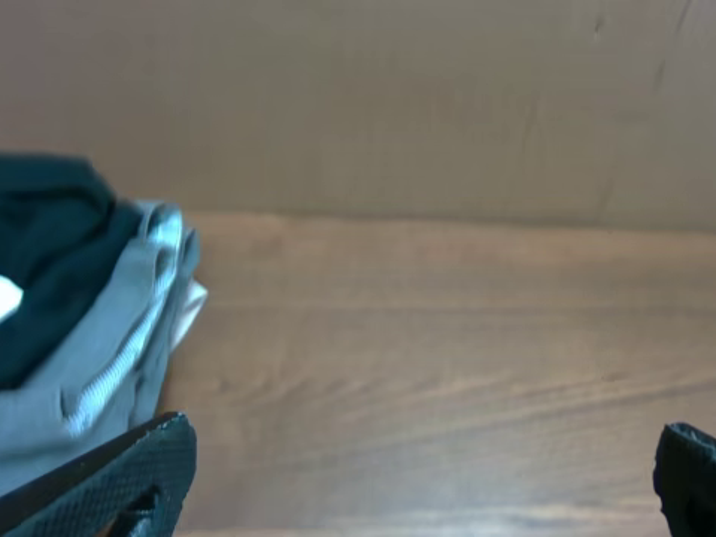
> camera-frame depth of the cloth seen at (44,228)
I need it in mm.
From the viewpoint of this photo, the cloth seen at (44,228) is 334mm away.
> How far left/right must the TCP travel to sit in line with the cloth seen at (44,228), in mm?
To be in line with the cloth seen at (44,228), the fingertips should slide 267mm to the left.
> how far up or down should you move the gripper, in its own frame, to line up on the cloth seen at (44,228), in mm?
The up/down offset of the cloth seen at (44,228) from the tool axis, in gripper coordinates, is 49mm down.
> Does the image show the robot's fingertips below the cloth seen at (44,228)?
Yes.
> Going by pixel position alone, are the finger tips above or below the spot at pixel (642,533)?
The finger tips appear above the spot at pixel (642,533) in the photo.
